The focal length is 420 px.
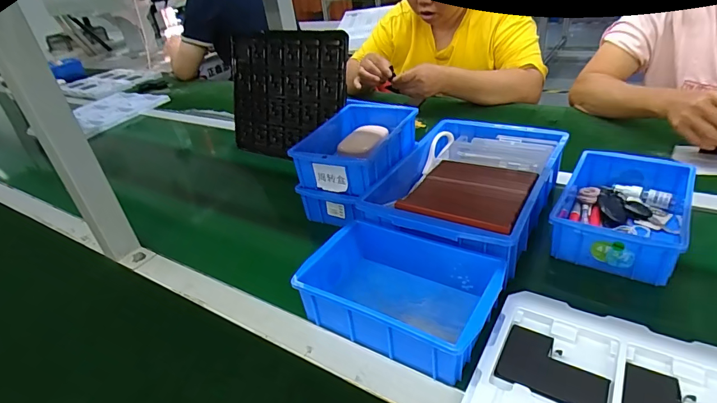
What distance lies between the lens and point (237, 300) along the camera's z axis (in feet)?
1.750

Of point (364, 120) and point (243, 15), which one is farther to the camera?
point (243, 15)

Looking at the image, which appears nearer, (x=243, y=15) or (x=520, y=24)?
(x=520, y=24)

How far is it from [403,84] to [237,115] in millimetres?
400

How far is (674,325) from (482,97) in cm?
69.0

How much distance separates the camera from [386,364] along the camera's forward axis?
43.6 cm

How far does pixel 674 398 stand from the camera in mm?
352

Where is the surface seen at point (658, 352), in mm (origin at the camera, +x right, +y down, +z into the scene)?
(277, 139, 384)

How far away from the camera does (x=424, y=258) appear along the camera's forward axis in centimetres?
50.9

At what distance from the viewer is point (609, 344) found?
1.313ft

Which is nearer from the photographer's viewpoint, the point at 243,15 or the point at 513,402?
the point at 513,402

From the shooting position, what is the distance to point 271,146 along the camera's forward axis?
0.927 m

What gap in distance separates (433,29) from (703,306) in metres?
0.980

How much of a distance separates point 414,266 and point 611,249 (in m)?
0.226

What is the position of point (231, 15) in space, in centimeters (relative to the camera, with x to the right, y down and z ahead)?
(-54.7, -80.4, 180.0)

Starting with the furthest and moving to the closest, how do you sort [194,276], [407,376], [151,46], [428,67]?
1. [151,46]
2. [428,67]
3. [194,276]
4. [407,376]

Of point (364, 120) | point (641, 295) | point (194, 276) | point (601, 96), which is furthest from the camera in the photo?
point (601, 96)

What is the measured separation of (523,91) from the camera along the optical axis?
3.307ft

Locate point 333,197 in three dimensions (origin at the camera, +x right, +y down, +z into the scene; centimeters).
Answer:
(-3.8, -0.6, 63.5)

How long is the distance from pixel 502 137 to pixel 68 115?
67.5 cm

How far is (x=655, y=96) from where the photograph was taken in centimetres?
73.0

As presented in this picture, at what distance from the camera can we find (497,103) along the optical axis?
101.3 cm

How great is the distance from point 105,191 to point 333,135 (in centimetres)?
37.2
